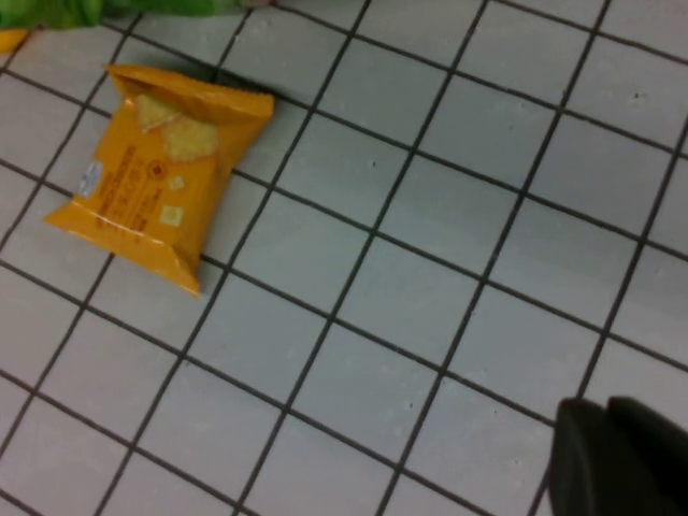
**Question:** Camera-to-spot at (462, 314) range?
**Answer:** It's roughly 25.0 cm from the lens.

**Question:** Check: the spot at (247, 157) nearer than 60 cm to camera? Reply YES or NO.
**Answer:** YES

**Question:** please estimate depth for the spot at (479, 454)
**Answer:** About 23.7 cm from the camera.

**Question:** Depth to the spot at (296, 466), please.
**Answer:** The camera is 24.2 cm from the spot at (296, 466).

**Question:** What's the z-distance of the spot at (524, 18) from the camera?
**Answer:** Approximately 28.0 cm.

